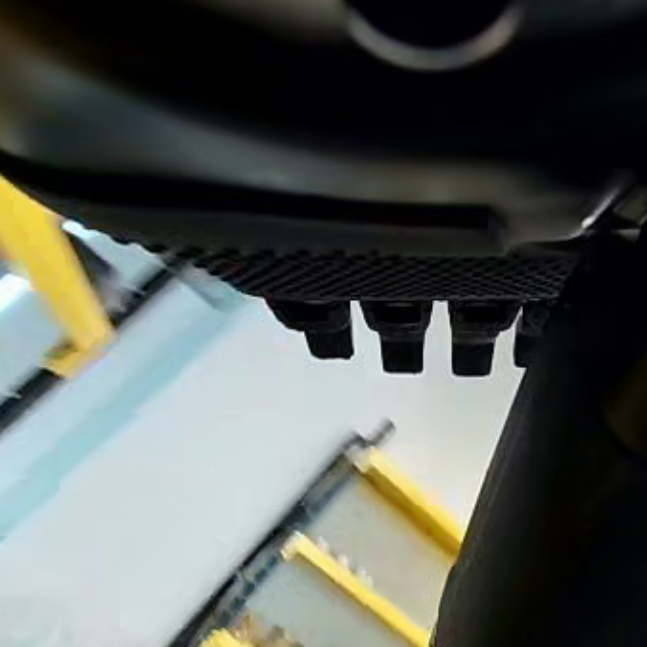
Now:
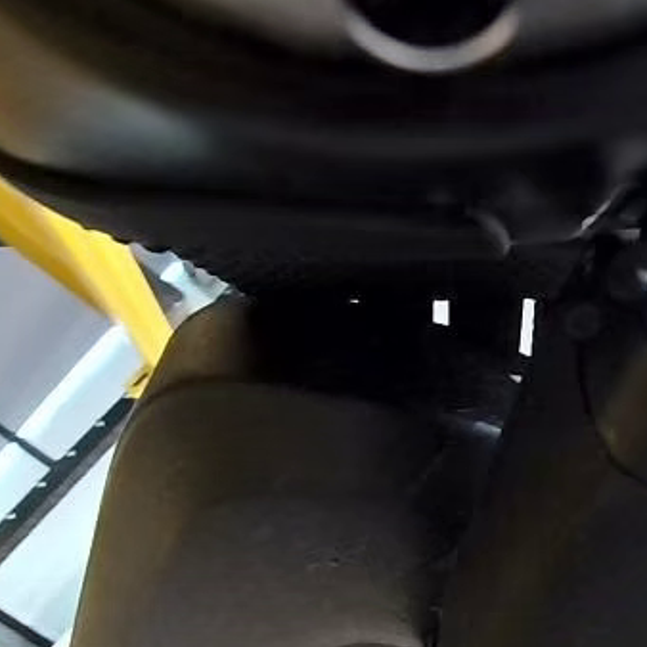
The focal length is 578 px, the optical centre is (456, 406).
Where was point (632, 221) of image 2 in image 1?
on the gripper
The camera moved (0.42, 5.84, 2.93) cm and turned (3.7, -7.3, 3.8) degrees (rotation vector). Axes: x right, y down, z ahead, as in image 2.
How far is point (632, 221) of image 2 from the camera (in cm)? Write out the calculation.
Same point in image 1: it moves with the camera, so can't triangulate
Depth by eye ~ 6.1 cm
